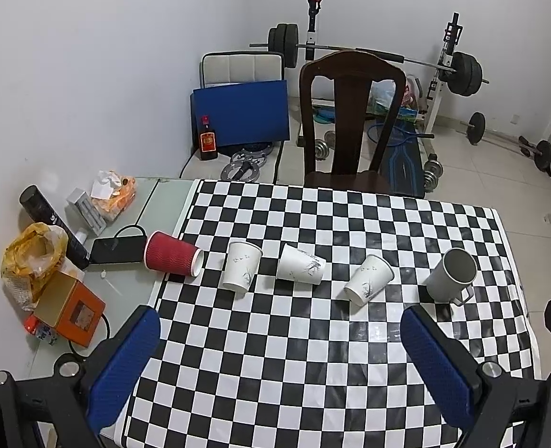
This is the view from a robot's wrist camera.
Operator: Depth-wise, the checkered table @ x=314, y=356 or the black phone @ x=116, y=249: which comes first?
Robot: the checkered table
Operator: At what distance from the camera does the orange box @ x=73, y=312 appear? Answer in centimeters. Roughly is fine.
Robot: 47 cm
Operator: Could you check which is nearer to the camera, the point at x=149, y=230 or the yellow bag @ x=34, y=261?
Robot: the yellow bag @ x=34, y=261
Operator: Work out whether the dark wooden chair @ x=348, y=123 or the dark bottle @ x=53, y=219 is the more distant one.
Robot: the dark wooden chair
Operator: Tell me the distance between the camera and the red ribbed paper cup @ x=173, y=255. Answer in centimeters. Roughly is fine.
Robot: 58 cm
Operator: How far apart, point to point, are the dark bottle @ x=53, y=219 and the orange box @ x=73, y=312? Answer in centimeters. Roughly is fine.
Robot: 20 cm
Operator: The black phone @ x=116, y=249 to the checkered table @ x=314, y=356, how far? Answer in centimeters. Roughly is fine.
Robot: 52 cm
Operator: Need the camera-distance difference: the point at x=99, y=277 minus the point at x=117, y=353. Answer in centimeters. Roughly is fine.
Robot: 54 cm
